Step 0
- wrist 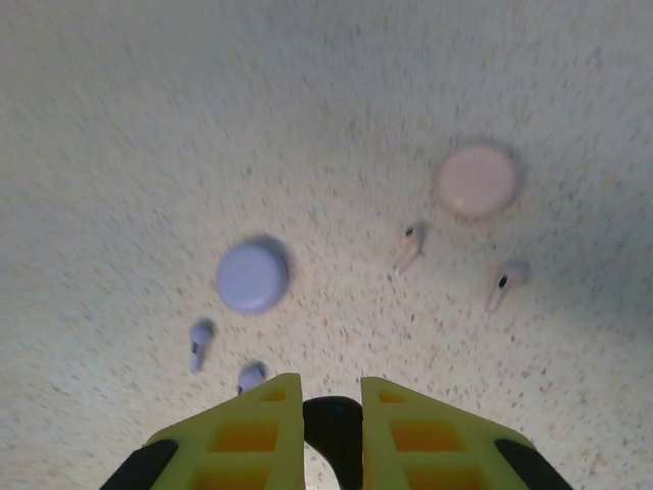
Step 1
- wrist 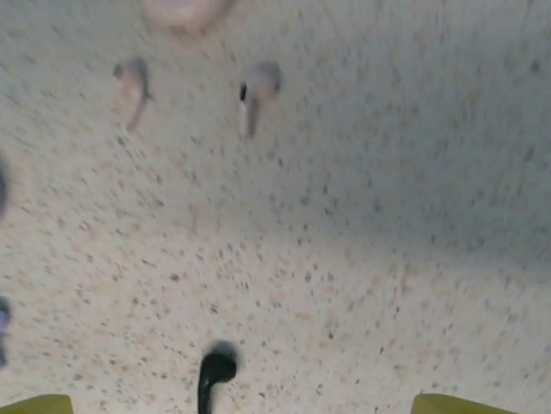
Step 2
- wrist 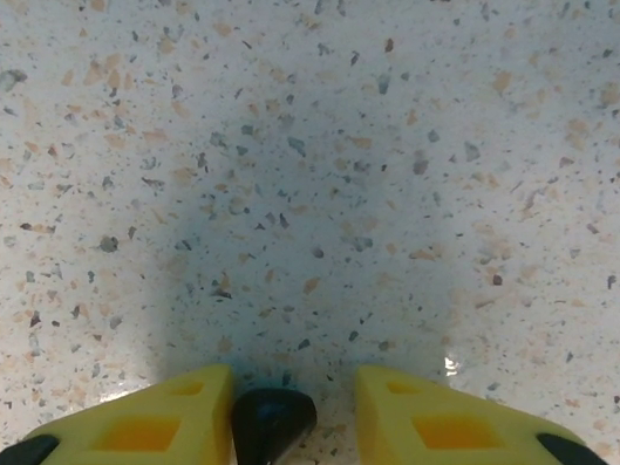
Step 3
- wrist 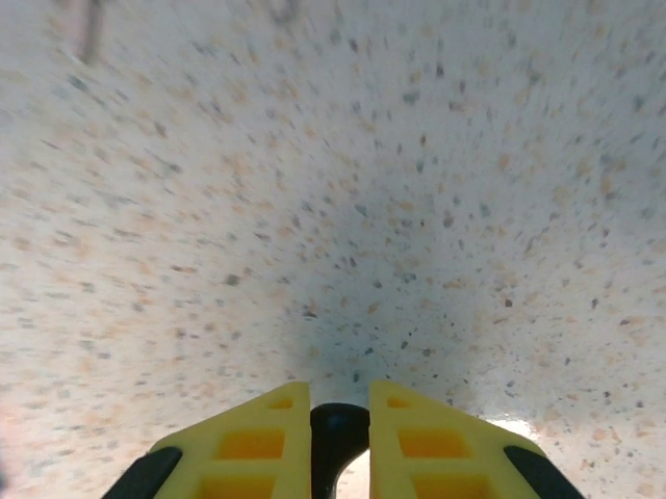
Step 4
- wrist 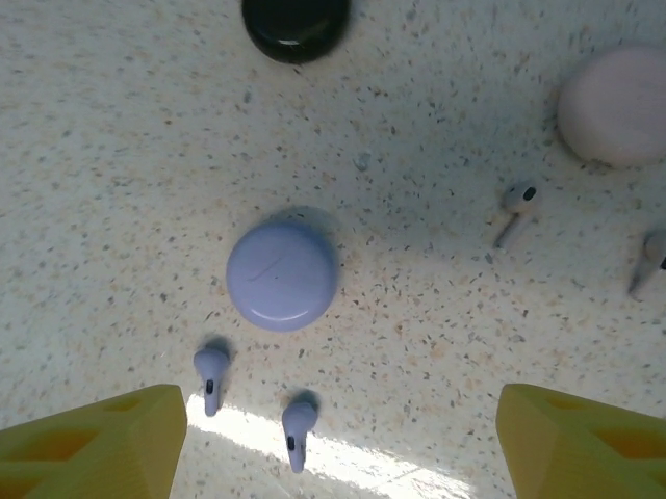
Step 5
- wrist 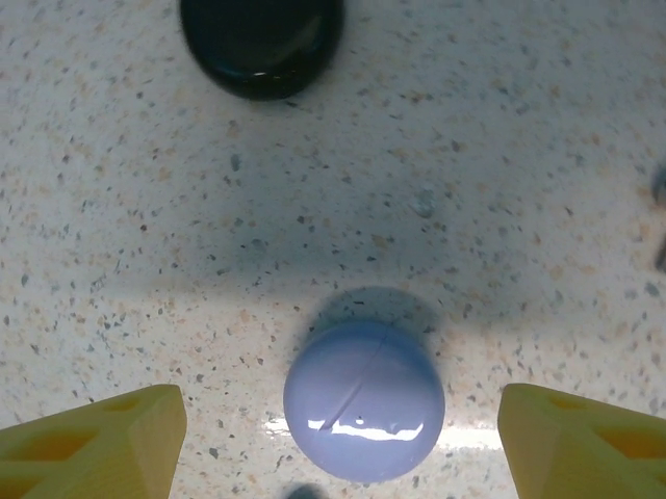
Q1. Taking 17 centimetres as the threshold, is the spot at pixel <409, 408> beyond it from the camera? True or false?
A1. false

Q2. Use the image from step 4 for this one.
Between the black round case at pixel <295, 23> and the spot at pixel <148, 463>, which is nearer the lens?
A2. the spot at pixel <148, 463>

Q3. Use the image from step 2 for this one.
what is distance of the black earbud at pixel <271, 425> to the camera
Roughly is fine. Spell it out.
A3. nine centimetres

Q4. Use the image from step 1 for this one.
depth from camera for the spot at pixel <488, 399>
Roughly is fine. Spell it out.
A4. twenty centimetres

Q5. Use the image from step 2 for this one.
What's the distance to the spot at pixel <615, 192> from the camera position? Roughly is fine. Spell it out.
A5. nine centimetres

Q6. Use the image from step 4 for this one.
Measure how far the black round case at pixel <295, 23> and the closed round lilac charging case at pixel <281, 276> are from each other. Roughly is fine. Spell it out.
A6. eleven centimetres

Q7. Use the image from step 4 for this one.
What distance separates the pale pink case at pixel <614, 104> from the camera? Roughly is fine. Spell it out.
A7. sixteen centimetres

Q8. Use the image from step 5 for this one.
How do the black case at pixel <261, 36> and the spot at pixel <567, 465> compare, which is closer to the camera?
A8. the spot at pixel <567, 465>

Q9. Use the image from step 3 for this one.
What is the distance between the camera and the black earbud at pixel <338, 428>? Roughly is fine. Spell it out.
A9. nine centimetres

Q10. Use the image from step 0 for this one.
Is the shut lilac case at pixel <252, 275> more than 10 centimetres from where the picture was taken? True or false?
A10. true

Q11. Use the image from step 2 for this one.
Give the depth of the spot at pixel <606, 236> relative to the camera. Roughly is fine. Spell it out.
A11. nine centimetres

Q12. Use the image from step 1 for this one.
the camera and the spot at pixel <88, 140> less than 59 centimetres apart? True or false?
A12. true

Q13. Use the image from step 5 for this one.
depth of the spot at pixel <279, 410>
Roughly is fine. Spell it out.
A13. fourteen centimetres

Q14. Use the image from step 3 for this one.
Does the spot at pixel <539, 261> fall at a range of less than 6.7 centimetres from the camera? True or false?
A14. false

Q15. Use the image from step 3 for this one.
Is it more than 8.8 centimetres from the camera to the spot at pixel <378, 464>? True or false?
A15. false

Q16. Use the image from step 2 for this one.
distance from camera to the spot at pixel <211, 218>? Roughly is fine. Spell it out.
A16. nine centimetres

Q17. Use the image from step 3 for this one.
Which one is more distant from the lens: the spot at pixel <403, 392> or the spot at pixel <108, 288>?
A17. the spot at pixel <108, 288>

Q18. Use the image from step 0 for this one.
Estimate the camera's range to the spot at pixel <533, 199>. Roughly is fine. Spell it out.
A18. twenty-five centimetres

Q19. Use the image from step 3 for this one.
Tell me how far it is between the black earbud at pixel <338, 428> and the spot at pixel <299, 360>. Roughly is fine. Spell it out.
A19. three centimetres

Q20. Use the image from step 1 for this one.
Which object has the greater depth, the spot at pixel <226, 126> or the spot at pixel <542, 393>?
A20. the spot at pixel <226, 126>

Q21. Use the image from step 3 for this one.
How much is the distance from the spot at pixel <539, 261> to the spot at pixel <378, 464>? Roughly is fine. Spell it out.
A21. seven centimetres

